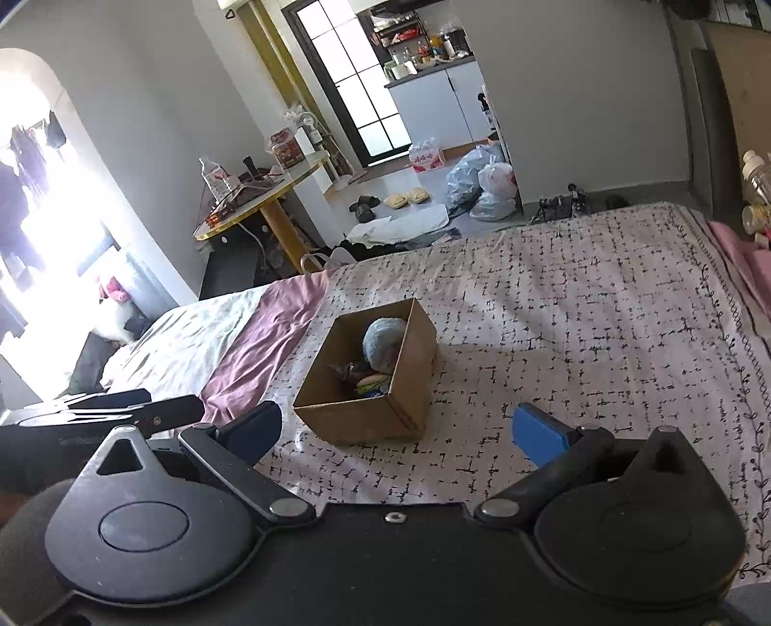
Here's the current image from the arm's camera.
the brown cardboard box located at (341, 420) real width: 18.7 centimetres
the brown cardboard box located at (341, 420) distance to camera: 46.2 centimetres
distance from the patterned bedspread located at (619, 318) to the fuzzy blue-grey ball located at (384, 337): 37.4 centimetres
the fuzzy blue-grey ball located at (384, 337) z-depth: 53.9 centimetres
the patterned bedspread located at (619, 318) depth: 49.0 centimetres
